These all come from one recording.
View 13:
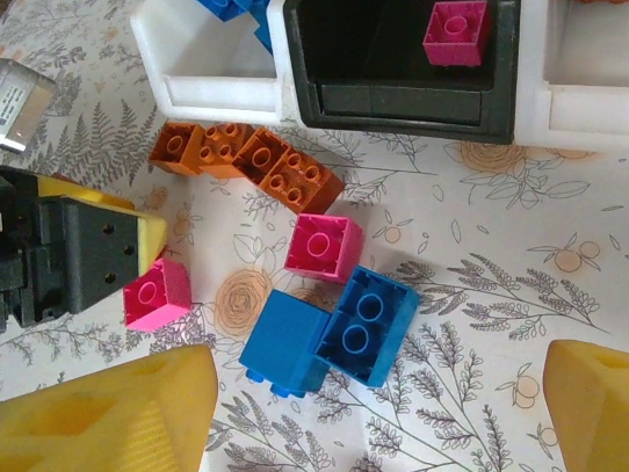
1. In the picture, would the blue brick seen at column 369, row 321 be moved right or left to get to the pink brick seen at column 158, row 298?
left
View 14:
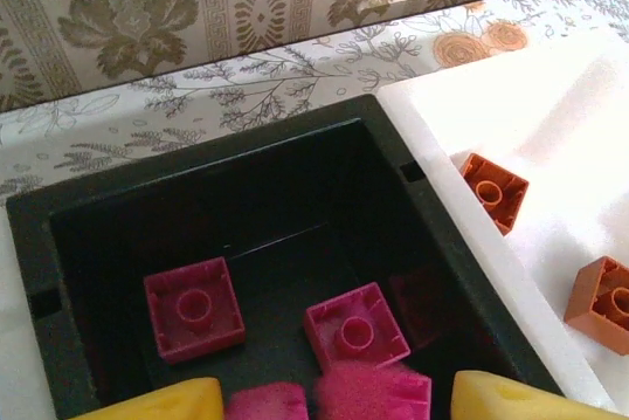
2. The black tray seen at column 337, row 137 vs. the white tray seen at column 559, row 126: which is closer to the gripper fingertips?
the black tray
